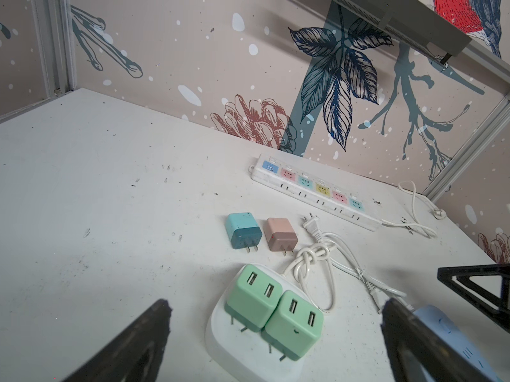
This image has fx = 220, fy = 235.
Out of the white socket hub and the teal charger at pixel (242, 230), the one positioned farther from the gripper's fingertips is the teal charger.
Pushing the white socket hub to the pink charger at pixel (281, 233) moves it, in depth from the camera, farther
The answer for where the white socket hub is vertically in the image relative to the pink charger at pixel (281, 233) is down.
Relative to the gripper, the pink charger at pixel (281, 233) is on the right.
